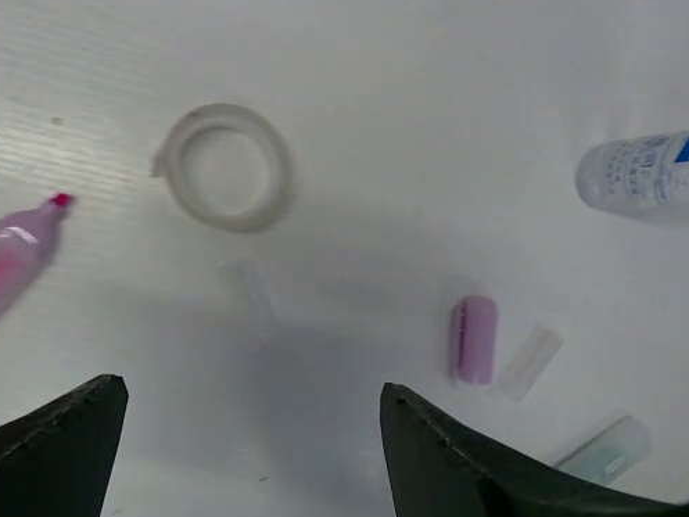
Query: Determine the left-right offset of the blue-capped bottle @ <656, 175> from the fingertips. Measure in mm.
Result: 165 mm to the right or so.
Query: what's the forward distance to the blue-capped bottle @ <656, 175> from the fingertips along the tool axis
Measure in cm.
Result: About 11.1 cm along the axis.
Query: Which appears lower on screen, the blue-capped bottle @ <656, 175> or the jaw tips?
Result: The jaw tips are lower in the picture.
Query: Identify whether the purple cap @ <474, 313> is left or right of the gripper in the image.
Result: The purple cap @ <474, 313>? right.
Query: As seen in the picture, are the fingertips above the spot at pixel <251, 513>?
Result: Yes.
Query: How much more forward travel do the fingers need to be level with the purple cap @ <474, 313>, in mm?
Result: About 87 mm.
